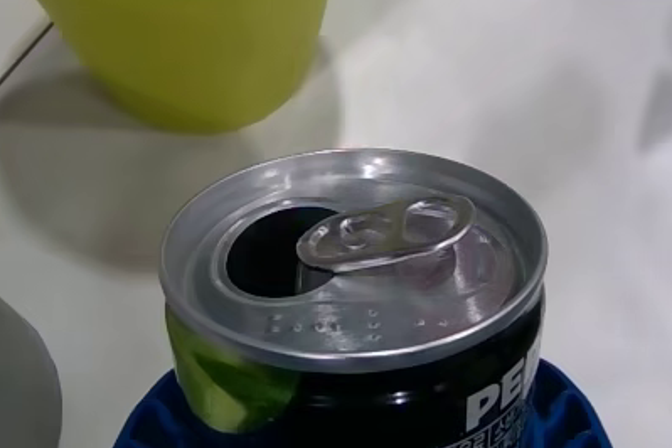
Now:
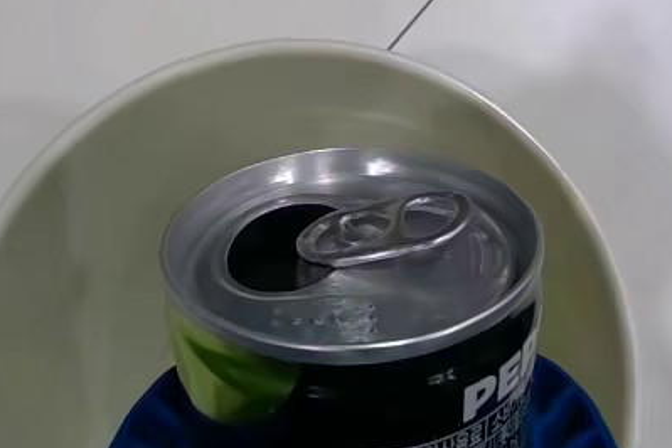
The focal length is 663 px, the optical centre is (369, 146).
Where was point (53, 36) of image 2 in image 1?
out of view
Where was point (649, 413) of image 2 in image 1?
[504, 31]
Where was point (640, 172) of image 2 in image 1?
out of view
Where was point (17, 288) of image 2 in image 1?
out of view
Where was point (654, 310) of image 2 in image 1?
out of view
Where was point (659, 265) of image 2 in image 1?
out of view
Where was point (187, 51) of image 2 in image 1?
out of view
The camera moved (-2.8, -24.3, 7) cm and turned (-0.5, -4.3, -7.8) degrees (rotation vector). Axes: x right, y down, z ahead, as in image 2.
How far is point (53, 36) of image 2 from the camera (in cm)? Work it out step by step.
Match in image 1: out of view, so can't triangulate
Depth ~ 48.6 cm
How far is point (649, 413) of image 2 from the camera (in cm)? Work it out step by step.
Match in image 1: (504, 31)
Lens distortion: small
Corrected for the turn = (504, 31) rotated by (0.5, 4.3, 7.8) degrees = (572, 46)
Parallax in y = 46 - 413 = -367 px
Pixels from centre = 46 - 146 = -100 px
Depth = (focal length * move down - pixels from centre * move ahead) / parallax = (663 * (-24.3) - (-100) * 7) / (-367) = (-16110.9 - (-700)) / (-367) = -15410.9 / (-367) = 42.0 cm
